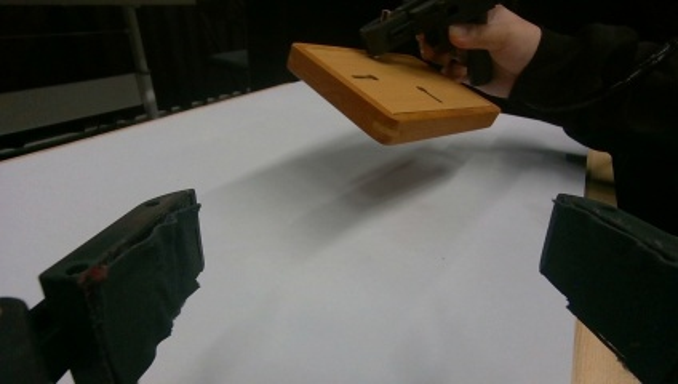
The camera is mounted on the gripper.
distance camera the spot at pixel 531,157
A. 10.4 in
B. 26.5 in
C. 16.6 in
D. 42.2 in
C

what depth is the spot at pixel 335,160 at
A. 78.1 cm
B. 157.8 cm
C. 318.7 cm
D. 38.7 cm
D

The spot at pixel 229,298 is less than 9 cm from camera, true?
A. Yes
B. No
B

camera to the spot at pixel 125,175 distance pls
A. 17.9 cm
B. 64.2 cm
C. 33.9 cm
C

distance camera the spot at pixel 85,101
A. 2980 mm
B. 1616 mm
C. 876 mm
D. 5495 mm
B

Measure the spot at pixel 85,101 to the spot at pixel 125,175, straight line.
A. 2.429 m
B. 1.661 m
B

